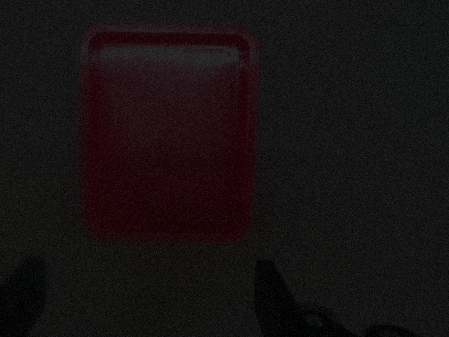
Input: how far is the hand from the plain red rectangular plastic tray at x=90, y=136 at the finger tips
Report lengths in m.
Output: The fingertips are 0.404 m from the plain red rectangular plastic tray at x=90, y=136.
